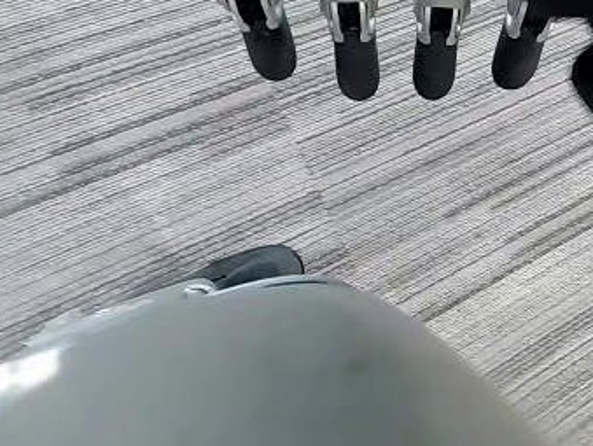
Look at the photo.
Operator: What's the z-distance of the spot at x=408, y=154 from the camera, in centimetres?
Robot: The depth is 58.3 cm.
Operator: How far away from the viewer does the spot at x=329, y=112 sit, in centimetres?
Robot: About 57.2 cm from the camera.
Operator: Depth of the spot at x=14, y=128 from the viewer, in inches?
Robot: About 21.7 in from the camera.
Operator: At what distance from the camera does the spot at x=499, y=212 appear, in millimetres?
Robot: The depth is 601 mm.
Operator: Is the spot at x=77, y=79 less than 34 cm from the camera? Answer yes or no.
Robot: No.
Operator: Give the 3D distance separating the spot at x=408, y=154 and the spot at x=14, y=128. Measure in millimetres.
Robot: Roughly 375 mm in a straight line.
